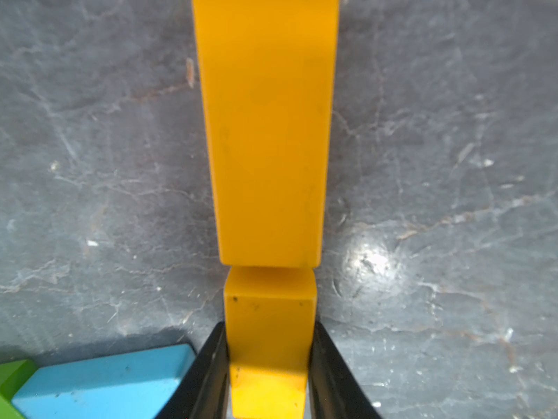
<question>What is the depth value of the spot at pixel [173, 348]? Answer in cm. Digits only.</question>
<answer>10.1</answer>
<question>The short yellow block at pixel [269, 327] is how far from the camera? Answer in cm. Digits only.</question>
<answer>7.8</answer>
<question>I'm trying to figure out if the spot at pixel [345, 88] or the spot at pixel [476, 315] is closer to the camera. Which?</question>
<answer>spot at pixel [345, 88]</answer>
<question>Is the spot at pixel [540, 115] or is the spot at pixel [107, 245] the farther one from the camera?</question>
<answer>spot at pixel [107, 245]</answer>
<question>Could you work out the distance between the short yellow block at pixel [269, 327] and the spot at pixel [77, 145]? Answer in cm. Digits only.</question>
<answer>8.3</answer>
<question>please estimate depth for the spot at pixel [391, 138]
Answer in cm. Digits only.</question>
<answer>6.7</answer>
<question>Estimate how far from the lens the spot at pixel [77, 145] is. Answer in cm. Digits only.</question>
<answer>7.1</answer>
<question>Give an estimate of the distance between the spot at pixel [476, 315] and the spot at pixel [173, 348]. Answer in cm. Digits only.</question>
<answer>12.1</answer>
